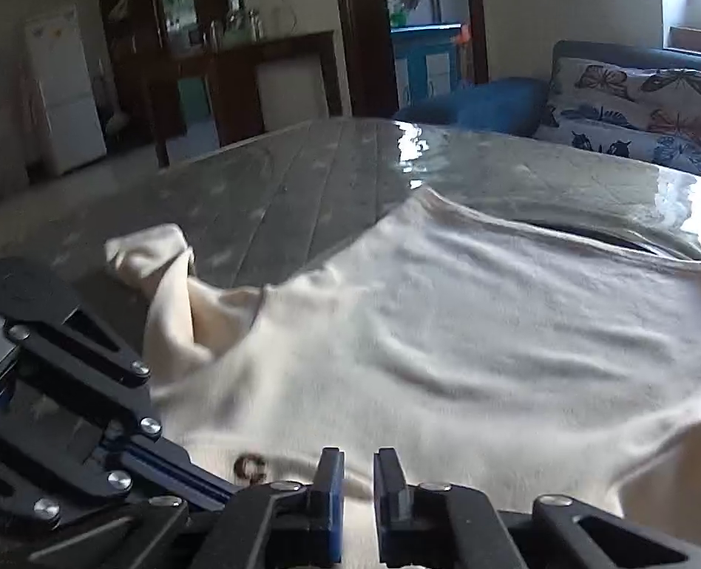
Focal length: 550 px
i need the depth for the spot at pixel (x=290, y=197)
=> 0.557 m
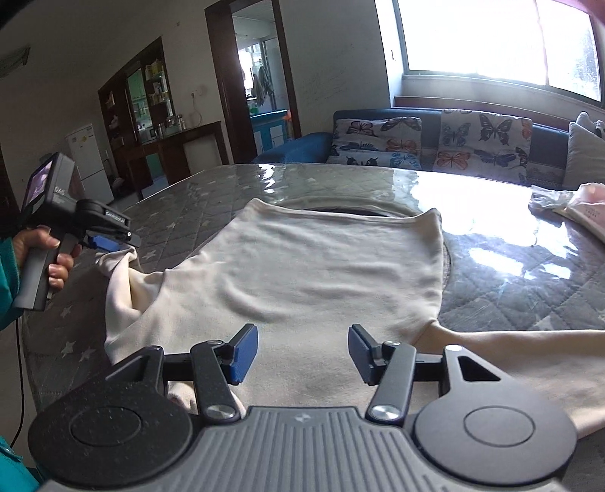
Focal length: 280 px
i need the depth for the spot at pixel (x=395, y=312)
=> 0.215 m
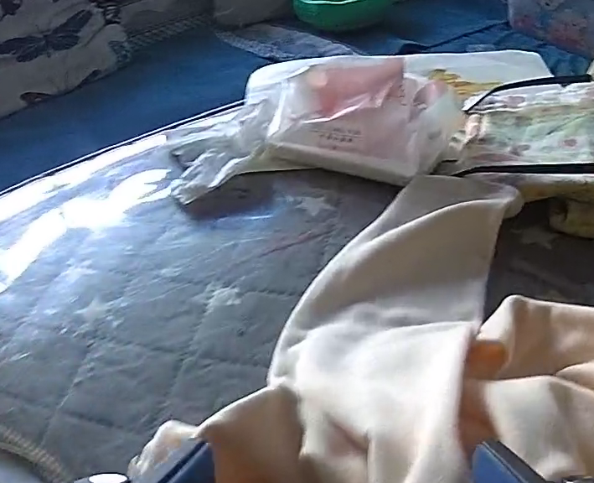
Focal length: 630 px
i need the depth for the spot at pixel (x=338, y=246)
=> 0.367 m
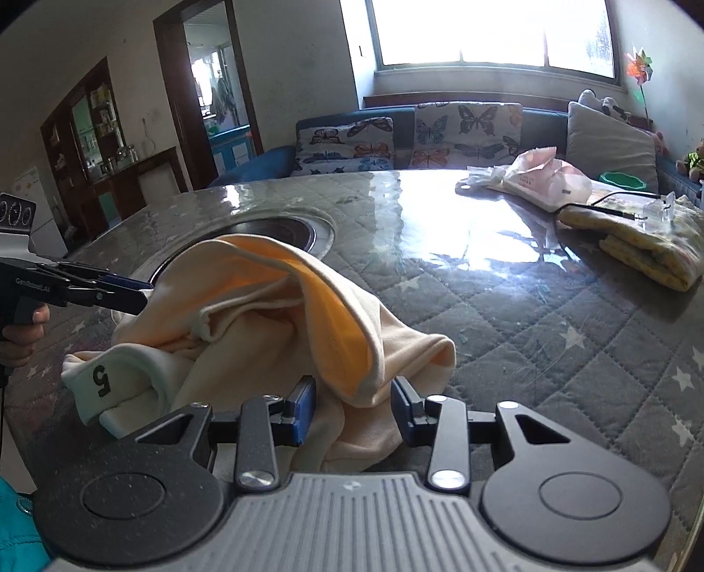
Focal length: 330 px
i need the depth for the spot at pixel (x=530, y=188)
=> 0.371 m
